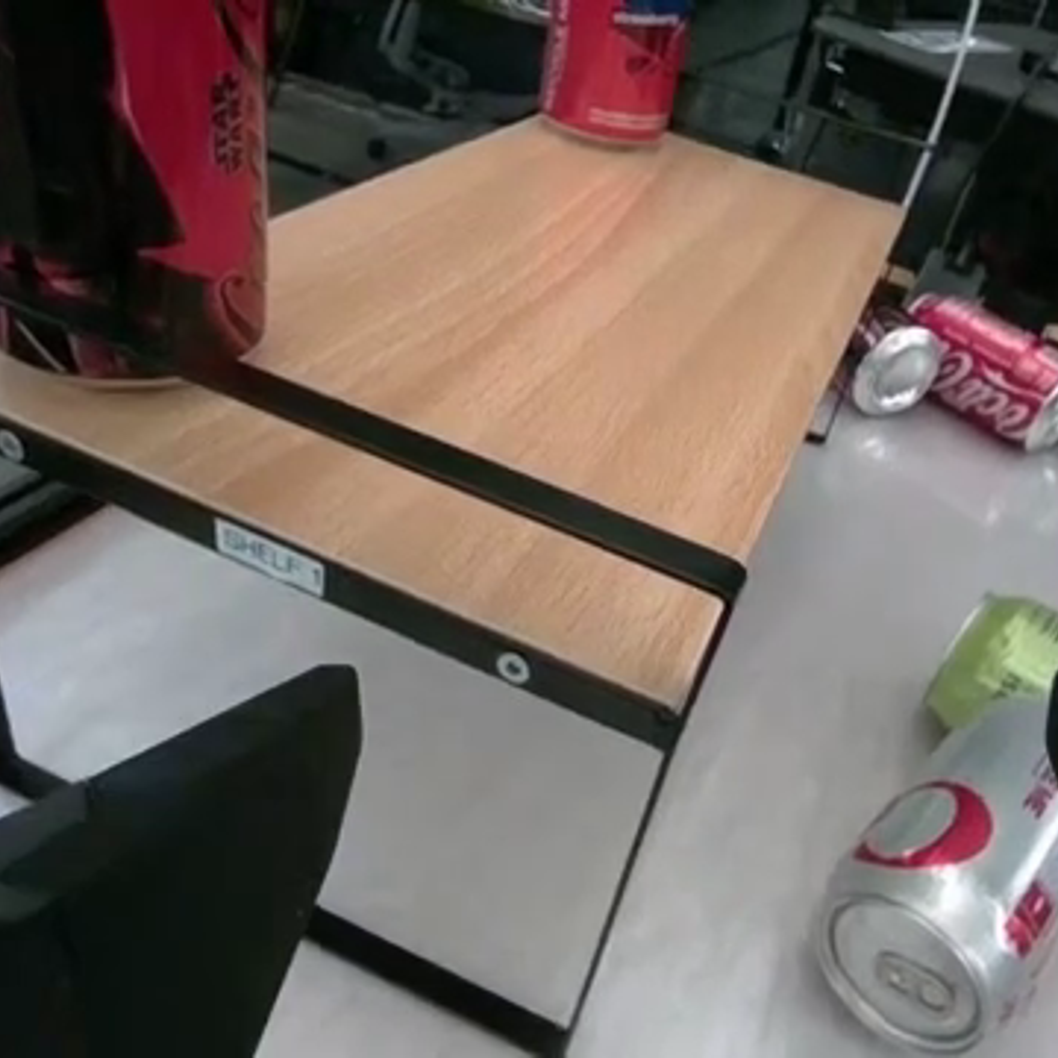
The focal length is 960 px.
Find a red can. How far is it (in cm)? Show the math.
Pixel: (618, 57)
Endpoints: (544, 61), (676, 74)
Apparent span = √((676 - 544)² + (74 - 61)²) = 133 px
True span ≈ 6.4 cm
Depth = focal length · true span / apparent span = 960 · 6.4 / 133 = 46.2 cm
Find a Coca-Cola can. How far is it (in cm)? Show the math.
Pixel: (1009, 380)
Endpoints: (966, 416), (1011, 326)
Apparent span = √((1011 - 966)² + (416 - 326)²) = 101 px
True span ≈ 6.4 cm
Depth = focal length · true span / apparent span = 960 · 6.4 / 101 = 60.8 cm
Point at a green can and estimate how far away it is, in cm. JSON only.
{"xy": [1024, 642], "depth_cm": 36.8}
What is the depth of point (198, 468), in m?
0.211
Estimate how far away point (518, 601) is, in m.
0.200
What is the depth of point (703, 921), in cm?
31.5
